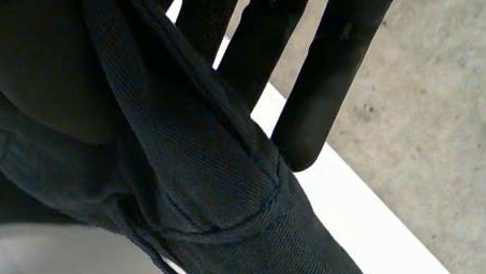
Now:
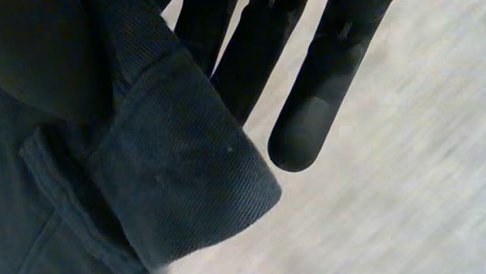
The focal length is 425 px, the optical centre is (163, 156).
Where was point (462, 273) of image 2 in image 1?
out of view
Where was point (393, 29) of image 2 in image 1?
out of view
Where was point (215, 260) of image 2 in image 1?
[398, 137]
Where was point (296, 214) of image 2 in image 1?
out of view
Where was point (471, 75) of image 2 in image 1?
out of view
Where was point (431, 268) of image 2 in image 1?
out of view
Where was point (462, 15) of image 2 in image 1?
out of view
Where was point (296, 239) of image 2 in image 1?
out of view
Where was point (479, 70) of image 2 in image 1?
out of view
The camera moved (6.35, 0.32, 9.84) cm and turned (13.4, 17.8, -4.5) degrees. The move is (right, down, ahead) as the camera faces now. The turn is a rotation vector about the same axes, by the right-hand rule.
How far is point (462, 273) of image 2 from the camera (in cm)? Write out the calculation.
In image 1: out of view, so can't triangulate
Depth ≈ 46.8 cm
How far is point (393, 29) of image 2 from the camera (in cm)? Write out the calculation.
In image 1: out of view, so can't triangulate
Depth ≈ 50.2 cm
